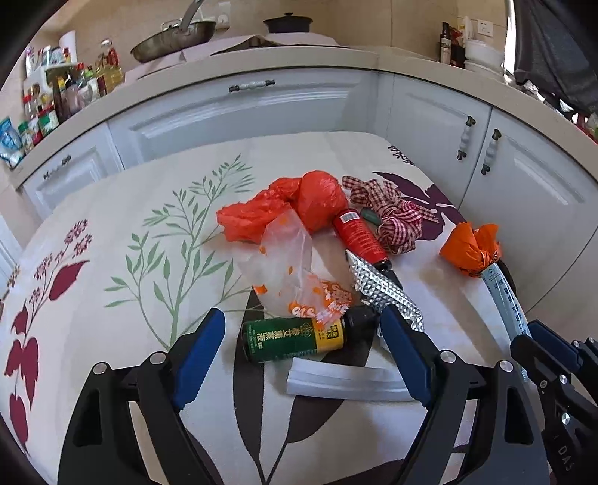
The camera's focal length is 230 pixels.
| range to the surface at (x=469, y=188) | 45.8 centimetres. |
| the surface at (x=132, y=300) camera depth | 14.4 centimetres. |
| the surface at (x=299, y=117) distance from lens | 58.7 centimetres. |
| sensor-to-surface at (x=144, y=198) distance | 24.9 centimetres. |
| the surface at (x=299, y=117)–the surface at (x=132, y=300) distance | 63.0 centimetres. |
